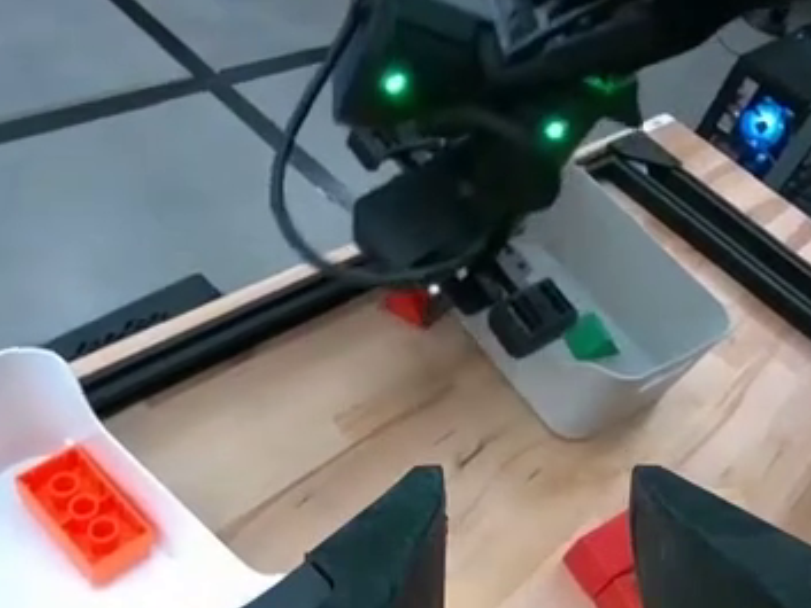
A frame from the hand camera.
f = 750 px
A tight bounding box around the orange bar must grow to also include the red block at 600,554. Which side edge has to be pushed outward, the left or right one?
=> Right.
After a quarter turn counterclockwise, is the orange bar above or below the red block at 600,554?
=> Below.
